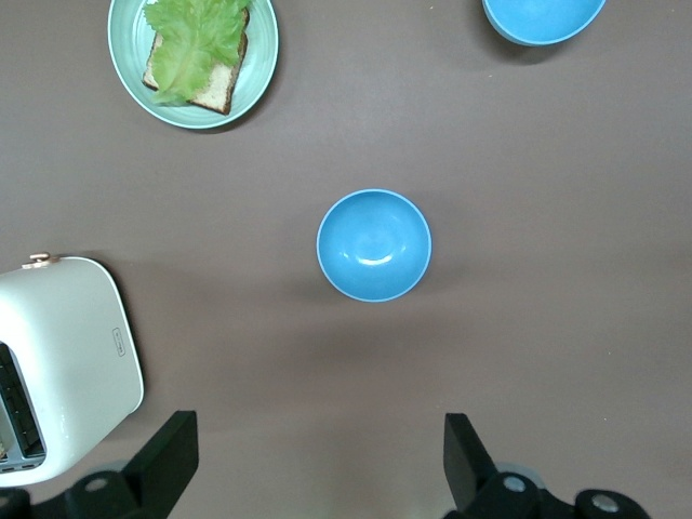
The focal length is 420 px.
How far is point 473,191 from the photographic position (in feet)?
1.737

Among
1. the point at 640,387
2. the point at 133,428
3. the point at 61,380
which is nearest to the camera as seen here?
the point at 61,380

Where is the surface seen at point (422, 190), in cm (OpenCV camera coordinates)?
(9.2, -9.3, 53.2)

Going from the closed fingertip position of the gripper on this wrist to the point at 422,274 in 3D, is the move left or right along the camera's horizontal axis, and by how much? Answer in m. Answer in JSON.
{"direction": "right", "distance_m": 0.096}

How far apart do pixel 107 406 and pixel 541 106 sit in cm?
63.8

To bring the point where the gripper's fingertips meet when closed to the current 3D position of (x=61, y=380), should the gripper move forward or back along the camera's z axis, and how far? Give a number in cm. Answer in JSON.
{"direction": "forward", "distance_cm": 26.7}

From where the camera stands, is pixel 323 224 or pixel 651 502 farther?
pixel 651 502

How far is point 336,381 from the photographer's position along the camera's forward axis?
58.6cm

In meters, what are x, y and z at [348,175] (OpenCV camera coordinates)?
(-0.001, -0.112, 0.531)

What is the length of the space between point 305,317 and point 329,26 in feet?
1.199

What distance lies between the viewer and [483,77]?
0.503 m

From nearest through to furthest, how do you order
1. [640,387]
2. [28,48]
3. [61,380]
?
1. [61,380]
2. [28,48]
3. [640,387]

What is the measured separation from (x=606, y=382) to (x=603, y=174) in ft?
0.922

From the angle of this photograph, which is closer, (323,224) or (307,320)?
(323,224)

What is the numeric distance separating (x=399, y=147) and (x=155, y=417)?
0.514 metres

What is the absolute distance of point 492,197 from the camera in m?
0.530

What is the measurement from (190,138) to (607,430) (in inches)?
27.16

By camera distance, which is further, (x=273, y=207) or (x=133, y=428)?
(x=133, y=428)

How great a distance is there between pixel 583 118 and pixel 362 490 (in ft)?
1.933

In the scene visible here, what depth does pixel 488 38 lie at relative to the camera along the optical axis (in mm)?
494

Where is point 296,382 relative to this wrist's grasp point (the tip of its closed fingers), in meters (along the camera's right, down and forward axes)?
(-0.063, 0.103, 0.424)

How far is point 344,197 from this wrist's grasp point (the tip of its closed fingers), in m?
0.401

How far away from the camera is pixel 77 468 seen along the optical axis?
0.629 meters

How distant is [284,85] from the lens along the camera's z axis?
1.684ft

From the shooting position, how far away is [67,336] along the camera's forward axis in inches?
17.67

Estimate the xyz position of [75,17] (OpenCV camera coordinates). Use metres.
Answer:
(-0.334, -0.300, 0.507)

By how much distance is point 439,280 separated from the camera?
55.3cm
